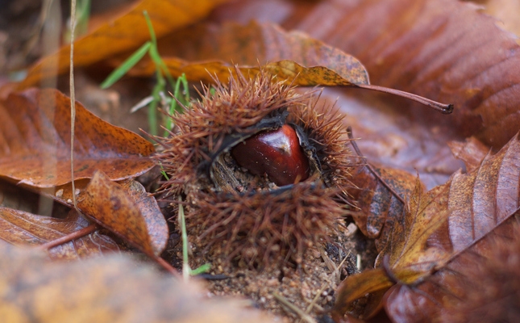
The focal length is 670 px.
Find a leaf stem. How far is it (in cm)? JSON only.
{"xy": [411, 97], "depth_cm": 20.7}
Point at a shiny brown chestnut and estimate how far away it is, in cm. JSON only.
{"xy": [274, 156], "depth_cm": 19.2}
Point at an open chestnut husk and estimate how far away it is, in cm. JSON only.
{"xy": [258, 169], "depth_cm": 19.7}
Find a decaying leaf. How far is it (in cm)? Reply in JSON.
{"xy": [255, 52], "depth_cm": 25.3}
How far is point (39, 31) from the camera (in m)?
0.280
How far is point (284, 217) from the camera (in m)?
0.176
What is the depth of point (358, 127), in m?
0.245
